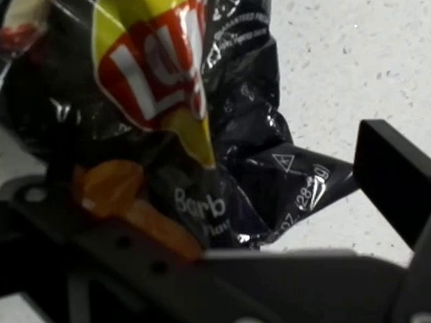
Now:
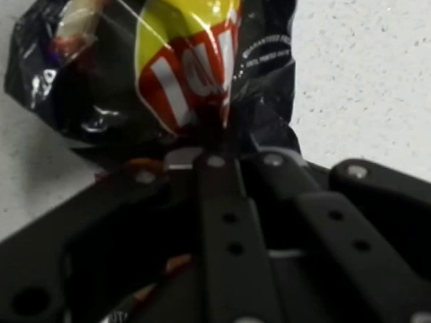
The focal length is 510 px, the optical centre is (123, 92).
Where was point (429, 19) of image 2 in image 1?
[398, 47]
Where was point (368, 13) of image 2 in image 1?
[332, 26]
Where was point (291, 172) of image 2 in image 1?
on the gripper
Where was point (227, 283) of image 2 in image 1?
on the gripper
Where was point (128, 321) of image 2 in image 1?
on the gripper
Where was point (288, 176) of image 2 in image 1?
on the gripper
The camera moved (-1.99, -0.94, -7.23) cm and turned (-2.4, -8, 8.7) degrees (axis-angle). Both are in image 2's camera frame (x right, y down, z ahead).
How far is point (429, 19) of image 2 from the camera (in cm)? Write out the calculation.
In image 1: (398, 47)
Lens distortion: small
With the camera's turn undone = (398, 47) rotated by (2.4, 8, -8.7) degrees = (487, -31)
Parallax in x = 487 - 429 = 58 px
Pixels from centre = 487 - 123 = 364 px
Depth = (focal length * move right - pixels from centre * move ahead) / parallax = (510 * (-1.99) - 364 * (-7.23)) / 58 = (-1014.9 - (-2631.72)) / 58 = 1616.82 / 58 = 27.9 cm
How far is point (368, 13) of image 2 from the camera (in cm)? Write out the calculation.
In image 1: (332, 26)
Lens distortion: small
With the camera's turn undone = (332, 26) rotated by (2.4, 8, -8.7) degrees = (407, -40)
Parallax in y = -40 - 13 = -53 px
Pixels from centre = -40 - 92 = -132 px
Depth = (focal length * move down - pixels from centre * move ahead) / parallax = (510 * (-0.94) - (-132) * (-7.23)) / (-53) = (-479.4 - 954.36) / (-53) = -1433.76 / (-53) = 27.1 cm
